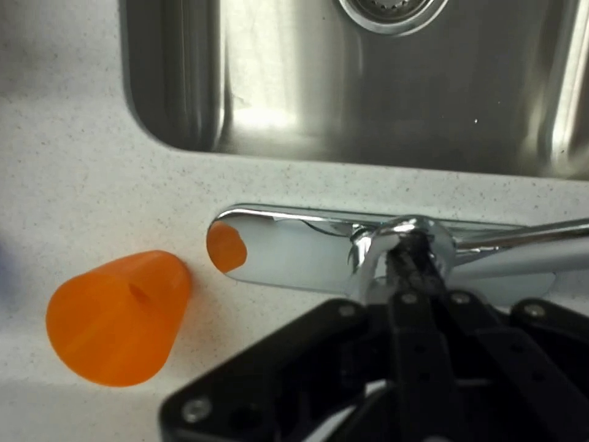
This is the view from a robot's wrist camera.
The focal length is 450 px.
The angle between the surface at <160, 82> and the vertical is 2°.
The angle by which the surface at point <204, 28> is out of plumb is 43°.
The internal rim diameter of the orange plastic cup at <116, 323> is 70 millimetres.
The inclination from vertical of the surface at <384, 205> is 90°.
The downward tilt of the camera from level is 73°.
